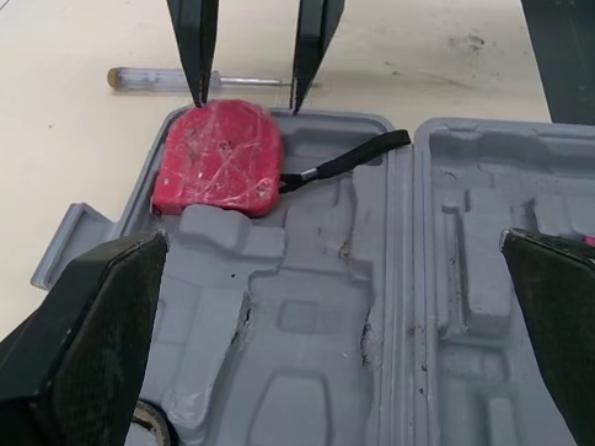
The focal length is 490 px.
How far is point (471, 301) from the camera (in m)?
0.179
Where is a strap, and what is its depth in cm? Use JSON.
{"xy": [344, 160], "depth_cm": 23.1}
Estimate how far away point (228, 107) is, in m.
0.243
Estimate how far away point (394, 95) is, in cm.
27.9
